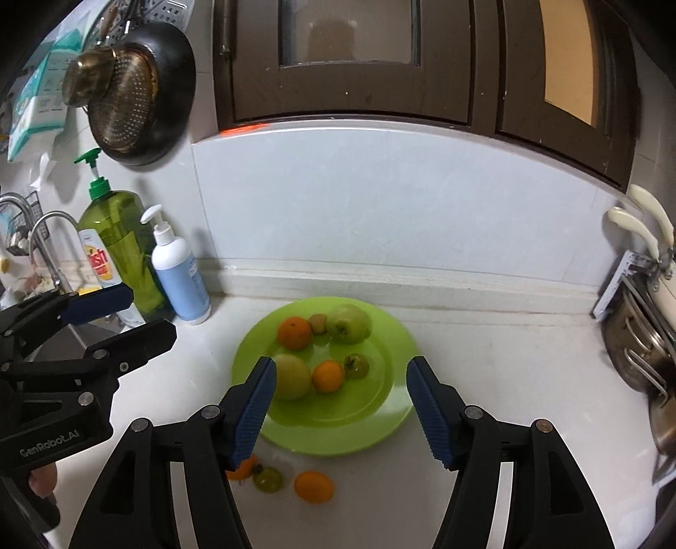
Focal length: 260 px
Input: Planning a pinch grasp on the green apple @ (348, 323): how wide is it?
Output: Somewhere near 5.6 cm.
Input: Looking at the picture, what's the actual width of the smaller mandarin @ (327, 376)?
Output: Maybe 3.6 cm.
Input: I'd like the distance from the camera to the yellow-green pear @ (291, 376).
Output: About 25.0 cm from the camera.
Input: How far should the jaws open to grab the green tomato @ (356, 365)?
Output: Best guess: 2.9 cm.
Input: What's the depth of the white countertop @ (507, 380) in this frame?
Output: Its depth is about 28.2 cm.
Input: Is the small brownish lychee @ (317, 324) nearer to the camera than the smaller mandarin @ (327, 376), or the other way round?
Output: The smaller mandarin is nearer the lens.
